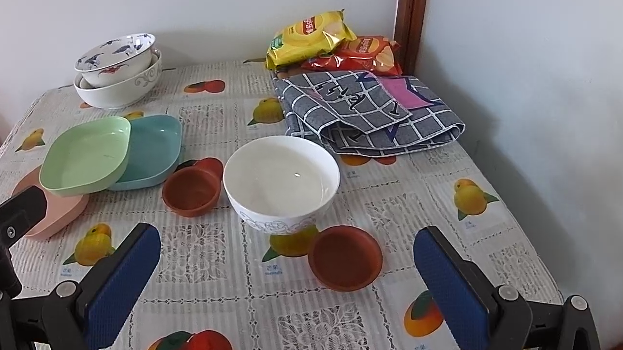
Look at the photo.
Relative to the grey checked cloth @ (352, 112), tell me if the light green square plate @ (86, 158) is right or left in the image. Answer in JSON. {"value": "left"}
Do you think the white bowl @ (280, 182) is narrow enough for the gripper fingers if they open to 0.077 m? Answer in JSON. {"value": false}
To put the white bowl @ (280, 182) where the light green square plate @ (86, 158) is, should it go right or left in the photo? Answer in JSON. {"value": "left"}
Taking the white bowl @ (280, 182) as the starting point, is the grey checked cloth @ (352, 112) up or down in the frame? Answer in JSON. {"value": "up"}
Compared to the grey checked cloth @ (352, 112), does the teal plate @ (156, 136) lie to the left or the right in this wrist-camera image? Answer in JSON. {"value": "left"}
